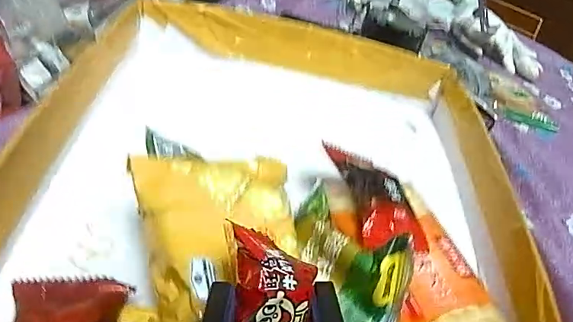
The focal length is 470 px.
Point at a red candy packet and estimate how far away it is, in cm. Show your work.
Position in the image: (275, 308)
Edge pixels: (236, 306), (310, 307)
Size in pixels = sqrt((310 - 236)**2 + (307 - 306)**2) = 74 px
True size ~ 1.7 cm
Distance = focal length * true size / size in pixels = 470 * 1.7 / 74 = 10.8 cm
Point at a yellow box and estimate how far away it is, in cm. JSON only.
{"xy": [477, 125], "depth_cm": 26.9}
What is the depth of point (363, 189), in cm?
20.1
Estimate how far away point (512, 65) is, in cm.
51.1
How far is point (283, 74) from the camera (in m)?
0.33
